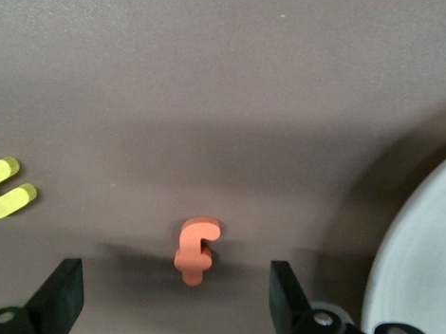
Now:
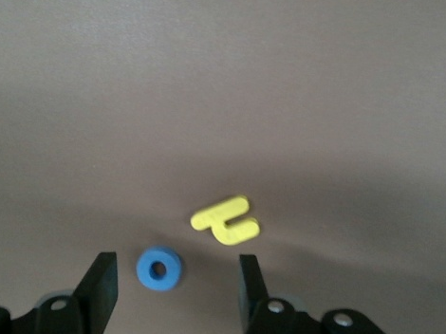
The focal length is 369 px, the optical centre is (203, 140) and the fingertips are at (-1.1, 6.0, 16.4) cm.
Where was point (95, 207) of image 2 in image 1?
out of view
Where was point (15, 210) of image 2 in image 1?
out of view
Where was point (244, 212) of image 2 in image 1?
[8, 178]
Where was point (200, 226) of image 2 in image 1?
out of view
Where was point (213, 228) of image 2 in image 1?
out of view
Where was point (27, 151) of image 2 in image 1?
out of view
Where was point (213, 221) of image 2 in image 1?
out of view
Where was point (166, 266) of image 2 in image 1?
out of view
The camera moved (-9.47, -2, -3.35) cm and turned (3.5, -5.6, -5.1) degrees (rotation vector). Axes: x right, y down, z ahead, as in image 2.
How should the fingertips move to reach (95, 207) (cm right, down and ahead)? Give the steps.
In image 1: out of view, so can't triangulate
Depth by eye ≈ 22.0 cm
Right of the camera = (x − centre x) × depth / focal length = (95 − 203) × 22.0 / 369 = -6.4 cm
Down from the camera = (y − centre y) × depth / focal length = (207 − 140) × 22.0 / 369 = 4.0 cm
From the fingertips = (right, down, depth) − fingertips = (-6.4, 4.0, 22.0) − (-1.1, 6.0, 16.4) = (-5.3, -2.0, 5.6) cm
Is that point where the fingertips would close? no
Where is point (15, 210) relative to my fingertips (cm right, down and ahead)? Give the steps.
In image 1: out of view, so can't triangulate
Depth by eye ≈ 22.7 cm
Right of the camera ≈ -11.7 cm
Down from the camera ≈ 4.4 cm
From the fingertips = (right, down, depth) − fingertips = (-11.7, 4.4, 22.7) − (-1.1, 6.0, 16.4) = (-10.6, -1.6, 6.3) cm
Is that point where the fingertips would close? no
